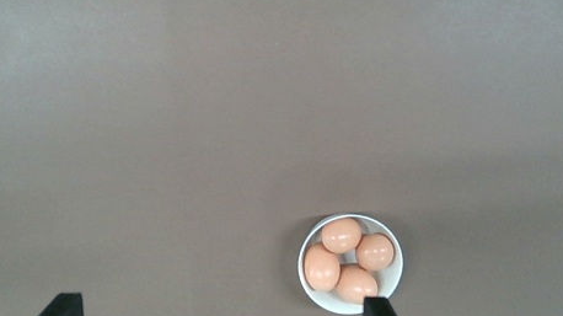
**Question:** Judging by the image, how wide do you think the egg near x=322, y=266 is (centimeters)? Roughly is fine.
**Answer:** My estimate is 4cm.

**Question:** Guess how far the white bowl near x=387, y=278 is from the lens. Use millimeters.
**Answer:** 545mm from the camera.

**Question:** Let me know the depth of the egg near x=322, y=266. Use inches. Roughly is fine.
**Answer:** Around 21in.

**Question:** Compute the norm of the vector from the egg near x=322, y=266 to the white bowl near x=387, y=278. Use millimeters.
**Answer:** I'd say 79mm.

